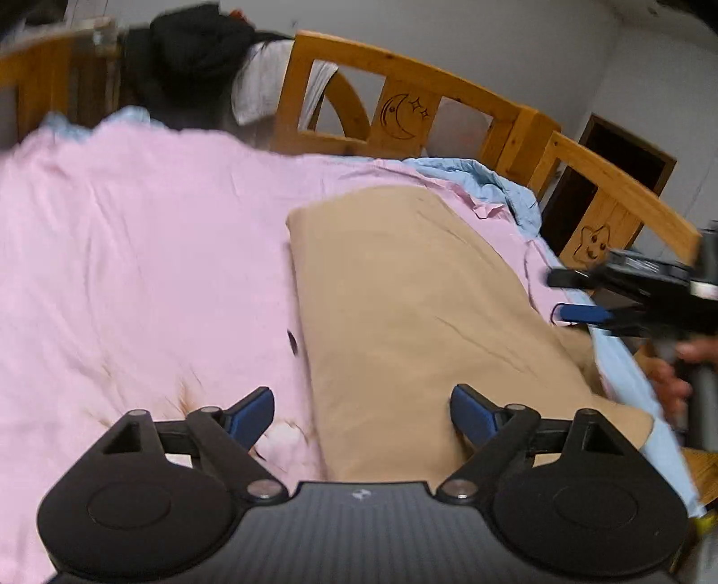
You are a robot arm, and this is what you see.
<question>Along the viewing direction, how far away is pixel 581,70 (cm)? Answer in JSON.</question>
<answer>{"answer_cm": 187.7}</answer>
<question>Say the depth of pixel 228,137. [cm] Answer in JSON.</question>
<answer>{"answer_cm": 45.6}</answer>
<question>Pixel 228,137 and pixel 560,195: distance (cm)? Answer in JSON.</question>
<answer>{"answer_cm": 249.4}</answer>
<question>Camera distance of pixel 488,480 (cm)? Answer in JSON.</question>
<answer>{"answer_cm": 6.2}</answer>
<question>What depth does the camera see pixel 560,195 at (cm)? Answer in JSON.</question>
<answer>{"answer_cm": 215.1}</answer>
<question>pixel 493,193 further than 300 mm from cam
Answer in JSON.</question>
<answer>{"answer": true}</answer>
